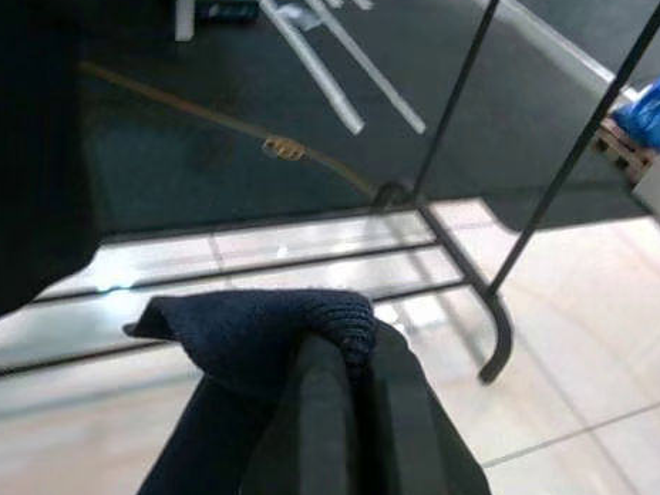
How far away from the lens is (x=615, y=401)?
1.098m

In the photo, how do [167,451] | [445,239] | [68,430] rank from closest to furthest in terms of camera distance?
[167,451] < [68,430] < [445,239]

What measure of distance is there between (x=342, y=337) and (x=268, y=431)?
21mm

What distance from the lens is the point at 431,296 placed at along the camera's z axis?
1.161 metres

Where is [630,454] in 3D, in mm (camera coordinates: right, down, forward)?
(532, 367, 1022)

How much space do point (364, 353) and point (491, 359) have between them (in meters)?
0.993

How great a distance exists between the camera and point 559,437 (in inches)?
39.31

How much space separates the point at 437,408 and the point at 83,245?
697 mm

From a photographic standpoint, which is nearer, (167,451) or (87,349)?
(167,451)

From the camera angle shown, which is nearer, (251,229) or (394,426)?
(394,426)

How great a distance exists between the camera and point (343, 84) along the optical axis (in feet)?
5.465

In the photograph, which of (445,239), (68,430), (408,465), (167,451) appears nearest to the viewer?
(408,465)

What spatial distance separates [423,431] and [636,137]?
192.3cm

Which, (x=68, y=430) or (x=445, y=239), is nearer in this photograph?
(x=68, y=430)

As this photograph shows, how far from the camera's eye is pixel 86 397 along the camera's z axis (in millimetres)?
827

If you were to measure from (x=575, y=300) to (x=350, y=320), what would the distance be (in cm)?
130.3

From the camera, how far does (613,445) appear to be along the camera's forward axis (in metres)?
1.023

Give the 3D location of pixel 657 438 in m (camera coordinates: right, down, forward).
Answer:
(0.602, 0.352, 1.064)

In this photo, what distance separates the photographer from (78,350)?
875 mm

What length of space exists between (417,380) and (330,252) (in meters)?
1.089

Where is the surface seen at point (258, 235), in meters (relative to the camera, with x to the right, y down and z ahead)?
(-0.144, -0.024, 1.152)

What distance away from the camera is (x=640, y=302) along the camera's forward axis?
1.336 meters

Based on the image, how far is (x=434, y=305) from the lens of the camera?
1.145 meters
